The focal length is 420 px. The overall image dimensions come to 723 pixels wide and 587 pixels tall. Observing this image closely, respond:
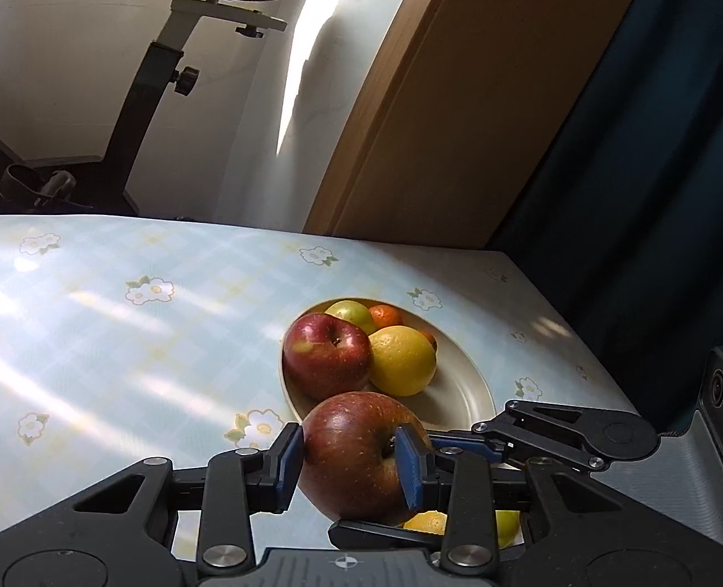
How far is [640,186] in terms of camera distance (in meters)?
0.566

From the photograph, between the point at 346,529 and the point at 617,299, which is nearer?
the point at 346,529

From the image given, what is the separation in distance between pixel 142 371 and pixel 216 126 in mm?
878

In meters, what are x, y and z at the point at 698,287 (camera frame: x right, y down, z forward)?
(0.538, -0.027, 0.504)

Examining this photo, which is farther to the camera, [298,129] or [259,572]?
[298,129]

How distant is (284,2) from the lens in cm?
77.5

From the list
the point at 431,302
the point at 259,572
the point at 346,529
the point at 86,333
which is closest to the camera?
the point at 259,572

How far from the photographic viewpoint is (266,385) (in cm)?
31.5

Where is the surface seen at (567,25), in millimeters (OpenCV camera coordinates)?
(291, -388, 448)

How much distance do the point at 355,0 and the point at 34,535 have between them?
707 mm

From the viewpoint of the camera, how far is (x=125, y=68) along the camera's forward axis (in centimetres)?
74.7

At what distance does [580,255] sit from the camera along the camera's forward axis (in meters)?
0.669

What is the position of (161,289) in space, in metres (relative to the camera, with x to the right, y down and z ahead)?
(-0.180, -0.007, 0.348)

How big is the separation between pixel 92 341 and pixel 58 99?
82.4 centimetres

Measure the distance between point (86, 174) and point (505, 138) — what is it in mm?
720

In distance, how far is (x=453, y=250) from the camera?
2.145ft

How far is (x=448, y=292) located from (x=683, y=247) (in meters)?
0.410

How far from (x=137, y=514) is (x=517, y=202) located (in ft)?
2.413

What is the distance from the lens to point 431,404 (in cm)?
36.5

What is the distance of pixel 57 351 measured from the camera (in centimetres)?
25.2

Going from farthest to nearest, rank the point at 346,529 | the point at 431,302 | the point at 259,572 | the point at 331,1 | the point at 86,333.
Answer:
the point at 331,1 > the point at 431,302 > the point at 86,333 > the point at 346,529 > the point at 259,572

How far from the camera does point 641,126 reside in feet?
1.765

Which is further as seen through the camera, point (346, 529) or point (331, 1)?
point (331, 1)
